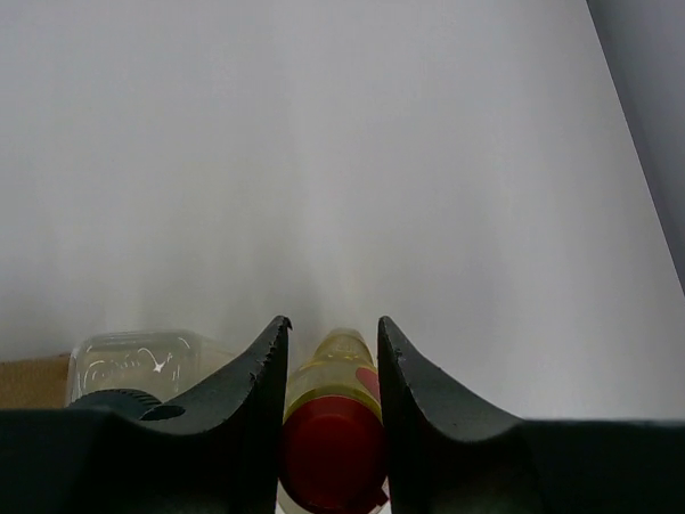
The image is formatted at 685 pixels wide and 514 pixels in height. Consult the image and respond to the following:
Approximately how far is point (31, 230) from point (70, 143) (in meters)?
0.076

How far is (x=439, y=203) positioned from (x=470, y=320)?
0.303 ft

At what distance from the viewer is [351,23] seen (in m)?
0.394

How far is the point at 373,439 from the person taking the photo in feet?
0.326

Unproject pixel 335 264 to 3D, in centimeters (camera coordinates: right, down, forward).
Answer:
(-0.5, 0.6, 32.8)

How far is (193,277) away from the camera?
0.324 metres

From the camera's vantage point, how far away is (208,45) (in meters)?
0.385

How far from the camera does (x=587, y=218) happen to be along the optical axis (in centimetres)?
34.2

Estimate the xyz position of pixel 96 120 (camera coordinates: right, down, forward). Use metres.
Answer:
(-0.199, -0.111, 0.362)

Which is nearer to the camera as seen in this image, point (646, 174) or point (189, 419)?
point (189, 419)

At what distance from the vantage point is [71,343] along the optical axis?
1.014 feet

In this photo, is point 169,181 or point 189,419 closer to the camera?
point 189,419

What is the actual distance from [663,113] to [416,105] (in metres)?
0.204

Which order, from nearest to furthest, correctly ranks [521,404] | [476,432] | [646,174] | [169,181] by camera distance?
[476,432] < [521,404] < [169,181] < [646,174]

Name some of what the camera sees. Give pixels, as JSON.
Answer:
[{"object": "clear bottle", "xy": [131, 358]}]

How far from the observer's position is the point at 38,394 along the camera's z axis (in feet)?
0.915

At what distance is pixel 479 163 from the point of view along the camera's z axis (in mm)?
355

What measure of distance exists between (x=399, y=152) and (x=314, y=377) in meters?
0.265
